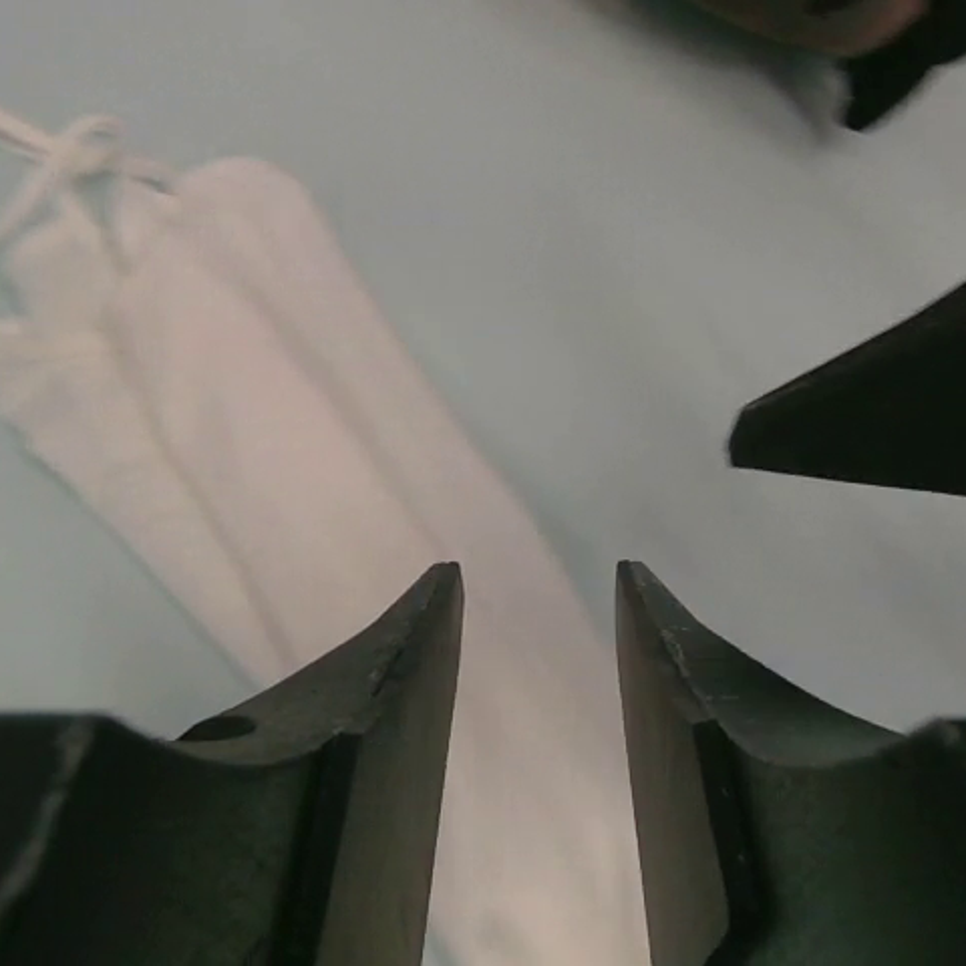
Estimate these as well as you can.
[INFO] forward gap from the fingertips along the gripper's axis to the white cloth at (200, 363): 0.16 m
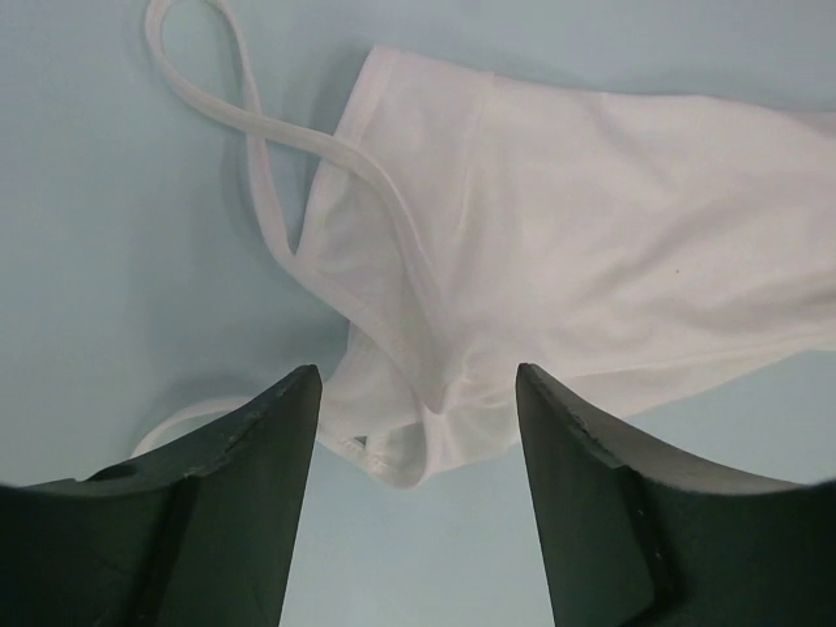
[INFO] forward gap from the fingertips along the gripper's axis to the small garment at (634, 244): 0.08 m
